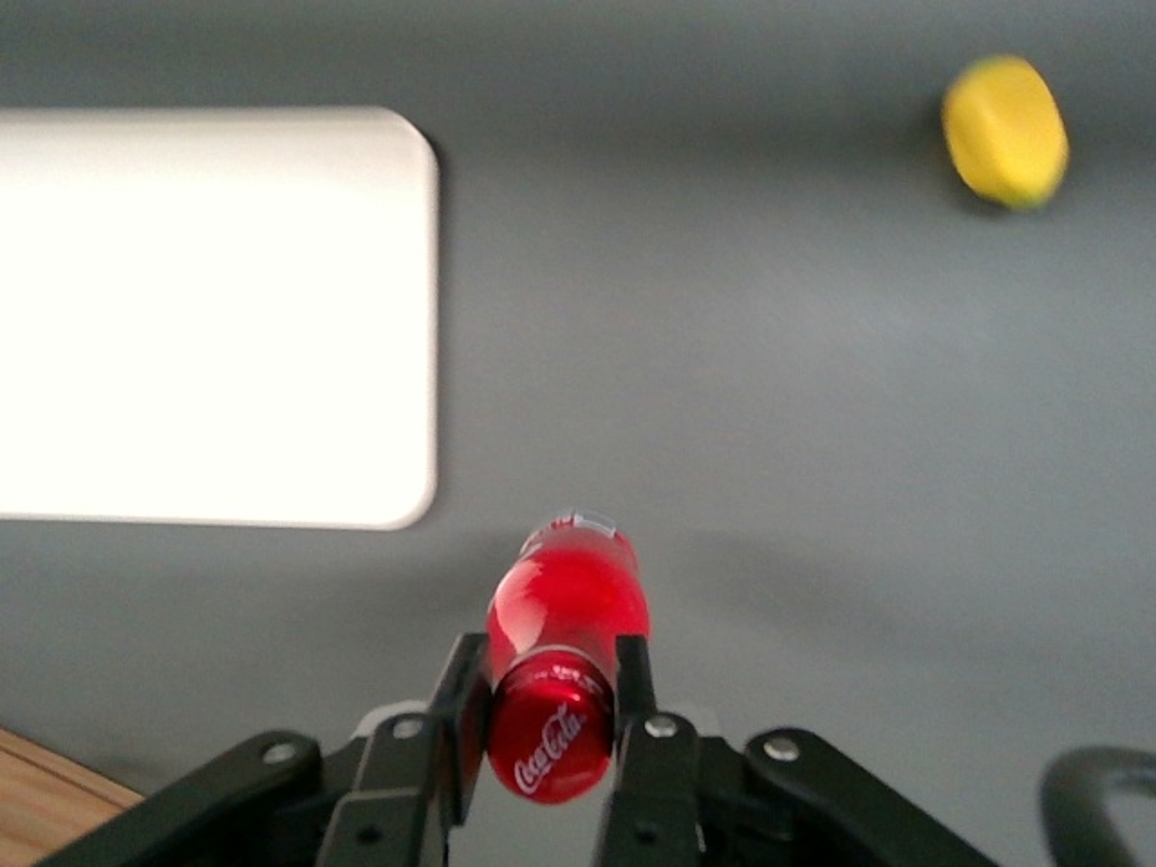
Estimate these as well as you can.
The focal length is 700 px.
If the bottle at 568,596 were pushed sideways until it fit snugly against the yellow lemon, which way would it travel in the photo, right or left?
Right
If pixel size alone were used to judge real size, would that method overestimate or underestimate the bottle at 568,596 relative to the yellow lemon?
Overestimate
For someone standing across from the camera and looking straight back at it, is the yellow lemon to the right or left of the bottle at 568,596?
Left
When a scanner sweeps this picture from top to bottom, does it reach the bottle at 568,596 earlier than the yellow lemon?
No
